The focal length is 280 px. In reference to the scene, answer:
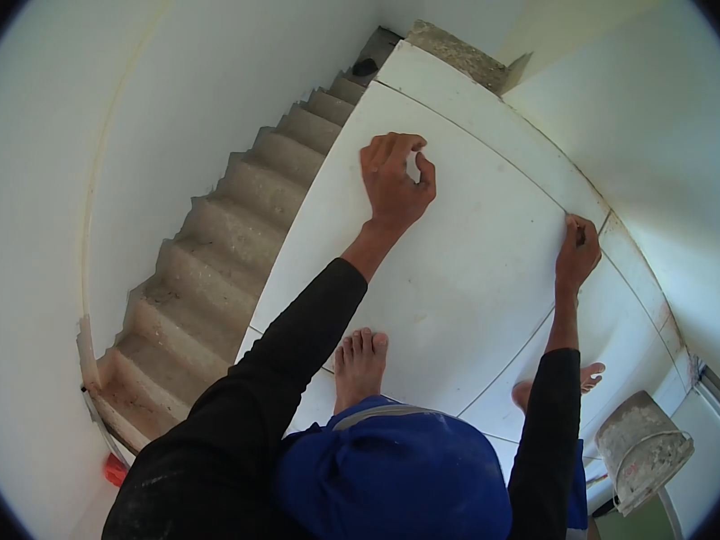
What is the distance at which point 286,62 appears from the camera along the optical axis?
1487mm

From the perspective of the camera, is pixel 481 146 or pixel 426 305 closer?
pixel 481 146

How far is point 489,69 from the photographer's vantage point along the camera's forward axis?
0.354 m

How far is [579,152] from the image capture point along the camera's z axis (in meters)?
0.334

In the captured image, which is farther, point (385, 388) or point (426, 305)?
point (385, 388)

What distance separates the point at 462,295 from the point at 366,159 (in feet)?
0.901

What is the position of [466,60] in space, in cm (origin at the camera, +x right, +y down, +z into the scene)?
(18.6, -36.7, 35.6)

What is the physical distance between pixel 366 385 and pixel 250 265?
116.8cm

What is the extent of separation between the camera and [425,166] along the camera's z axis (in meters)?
0.340

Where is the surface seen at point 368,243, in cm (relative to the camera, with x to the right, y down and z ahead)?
(1.1, -3.3, 35.5)

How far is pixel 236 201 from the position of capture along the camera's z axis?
147.0 cm

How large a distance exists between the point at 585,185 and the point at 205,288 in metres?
1.571

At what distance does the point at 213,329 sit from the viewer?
127.5 centimetres

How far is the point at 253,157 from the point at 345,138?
147.6 cm

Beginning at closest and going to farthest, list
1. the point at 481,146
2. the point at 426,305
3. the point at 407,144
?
the point at 407,144, the point at 481,146, the point at 426,305

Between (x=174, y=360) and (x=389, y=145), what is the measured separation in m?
1.519

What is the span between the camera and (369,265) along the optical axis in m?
0.359

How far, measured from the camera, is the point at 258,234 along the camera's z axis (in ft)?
4.824

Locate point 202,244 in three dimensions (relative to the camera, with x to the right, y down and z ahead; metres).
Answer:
(-0.876, -0.142, 1.359)

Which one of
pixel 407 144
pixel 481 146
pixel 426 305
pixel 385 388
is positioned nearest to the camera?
pixel 407 144

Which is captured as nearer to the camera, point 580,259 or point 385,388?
point 580,259

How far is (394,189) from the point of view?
0.328 meters

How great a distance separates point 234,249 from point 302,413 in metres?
1.158
